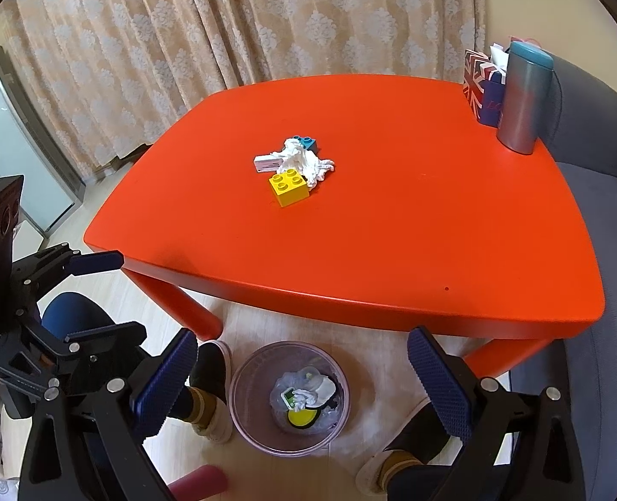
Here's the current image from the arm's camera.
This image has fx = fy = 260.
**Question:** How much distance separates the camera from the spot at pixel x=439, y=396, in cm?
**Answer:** 7.6

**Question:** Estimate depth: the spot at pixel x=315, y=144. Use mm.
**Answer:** 309

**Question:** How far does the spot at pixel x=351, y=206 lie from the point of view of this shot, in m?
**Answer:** 0.252

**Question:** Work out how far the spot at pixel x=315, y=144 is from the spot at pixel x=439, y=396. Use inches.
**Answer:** 11.8

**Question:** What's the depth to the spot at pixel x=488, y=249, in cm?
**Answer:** 19.6

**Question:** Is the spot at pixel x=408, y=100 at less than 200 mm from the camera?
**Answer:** No

